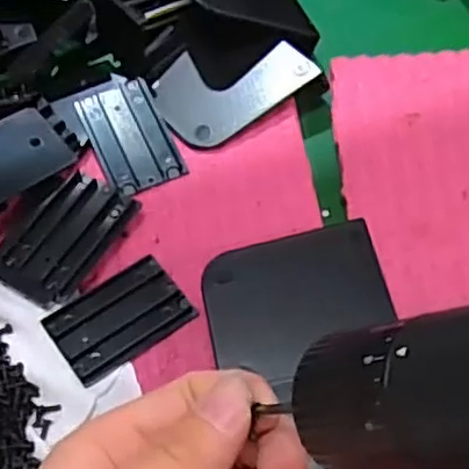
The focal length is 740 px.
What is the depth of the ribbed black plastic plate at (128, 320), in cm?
30.2
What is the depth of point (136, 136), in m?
0.34
